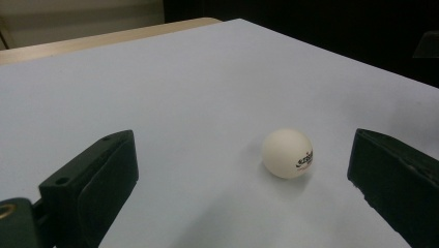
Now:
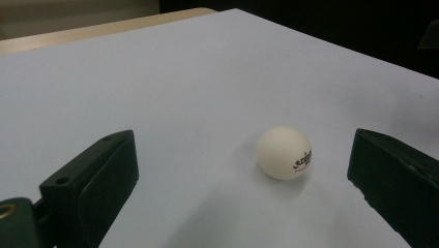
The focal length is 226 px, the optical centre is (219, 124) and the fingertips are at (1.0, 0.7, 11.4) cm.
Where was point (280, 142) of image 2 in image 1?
[283, 142]
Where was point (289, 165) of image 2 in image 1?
[292, 164]
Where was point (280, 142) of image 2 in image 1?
[283, 143]
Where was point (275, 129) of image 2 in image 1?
[279, 132]
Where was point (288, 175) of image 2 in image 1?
[291, 174]
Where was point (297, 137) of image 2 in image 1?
[300, 139]
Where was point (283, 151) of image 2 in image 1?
[286, 151]
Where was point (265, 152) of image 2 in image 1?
[269, 152]
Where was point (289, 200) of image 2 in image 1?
[292, 199]
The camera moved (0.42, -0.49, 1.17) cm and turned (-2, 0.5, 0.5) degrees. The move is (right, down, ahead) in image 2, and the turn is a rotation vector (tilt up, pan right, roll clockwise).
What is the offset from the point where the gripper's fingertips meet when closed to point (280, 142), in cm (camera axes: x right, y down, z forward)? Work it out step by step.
Match in image 1: (283, 142)
Lens distortion: small
Without the rotation = (283, 142) rotated by (2, -0.5, -0.5) degrees = (281, 133)
Parallax in y = 133 - 142 = -9 px, too small to triangulate
Depth by eye ≈ 15.4 cm
Right of the camera = (x - centre x) × depth / focal length = (280 - 219) × 15.4 / 226 = 4.2 cm
Down from the camera = (y - centre y) × depth / focal length = (142 - 124) × 15.4 / 226 = 1.2 cm
Offset = (right, down, depth) - fingertips = (4.2, 1.2, 15.4) - (1.0, 0.7, 11.4) = (3.2, 0.5, 4.0) cm
Between the fingers? no
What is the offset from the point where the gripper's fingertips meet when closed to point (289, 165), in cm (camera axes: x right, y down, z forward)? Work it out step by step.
Match in image 1: (292, 164)
Lens distortion: small
Without the rotation = (292, 164) rotated by (2, -0.5, -0.5) degrees = (290, 155)
Parallax in y = 155 - 165 = -10 px
Pixels from centre = 155 - 124 = 31 px
Depth = (focal length × move down - pixels from centre × move ahead) / parallax = (226 × (-0.49) - 31 × 1.17) / (-10) = (-110.74 - 36.27) / (-10) = -147.01 / (-10) = 14.7 cm
Right of the camera = (x - centre x) × depth / focal length = (289 - 219) × 14.7 / 226 = 4.6 cm
Down from the camera = (y - centre y) × depth / focal length = (165 - 124) × 14.7 / 226 = 2.7 cm
Offset = (right, down, depth) - fingertips = (4.6, 2.7, 14.7) - (1.0, 0.7, 11.4) = (3.6, 2.0, 3.3) cm
Between the fingers? no
